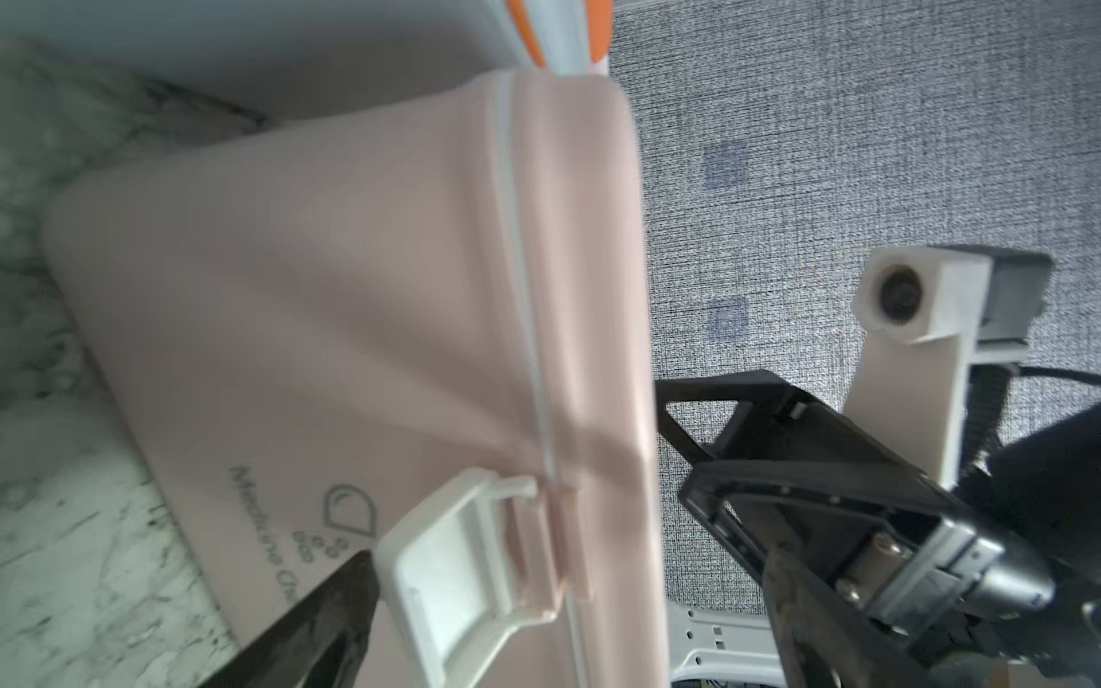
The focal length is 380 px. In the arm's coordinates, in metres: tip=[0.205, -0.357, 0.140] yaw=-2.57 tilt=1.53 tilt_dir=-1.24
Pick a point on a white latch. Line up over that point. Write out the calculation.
White latch: at (456, 593)
Where the gripper would land: (122, 599)
Offset right in the picture ≈ -0.011 m, after correcting for the viewing angle (in raw pixels, the point is right of the landing spot)
Offset up in the picture ≈ -0.008 m
Picture right, in the arm's axes = (cos(yaw), sin(yaw)) = (cos(-2.57), sin(-2.57)) = (-0.841, -0.541)
Picture up, in the arm's axes = (-sin(yaw), cos(yaw)) = (0.541, -0.841)
Move = offset right · picture right + offset up · picture up = -0.011 · (-0.841, -0.541) + (-0.008) · (0.541, -0.841) = (0.005, 0.013) m
Target = tip + move = (0.205, -0.357) + (0.005, 0.013) = (0.210, -0.344) m
Distance to move = √(0.005² + 0.013²) = 0.014 m
Lined up before moving (within 0.02 m)? 0.014 < 0.02, so yes
